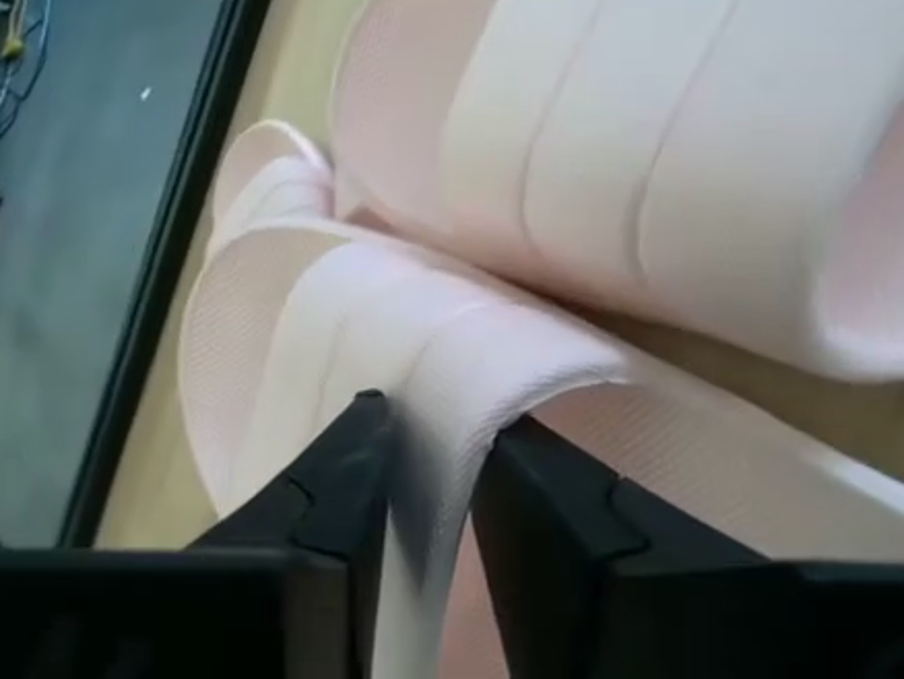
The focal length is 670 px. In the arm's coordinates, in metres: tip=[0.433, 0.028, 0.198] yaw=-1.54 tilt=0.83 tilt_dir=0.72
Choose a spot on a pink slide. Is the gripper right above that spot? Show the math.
Pink slide: pixel (376, 378)
Going straight down, the gripper lands at: (422, 430)
Gap right in the picture ≈ -0.009 m
Gap up in the picture ≈ 0.009 m
Picture right, in the arm's axes = (cos(yaw), sin(yaw)) = (cos(-1.54), sin(-1.54)) = (0.031, -1.000)
Picture up, in the arm's axes = (-sin(yaw), cos(yaw)) = (1.000, 0.031)
Move = gap right · picture right + gap up · picture up = -0.009 · (0.031, -1.000) + 0.009 · (1.000, 0.031) = (0.009, 0.009) m
Goal = tip + move = (0.433, 0.028) + (0.009, 0.009) = (0.442, 0.037) m
Length of the move = √(0.009² + 0.009²) = 0.013 m
Lined up (within 0.02 m)? 0.013 < 0.02, so yes
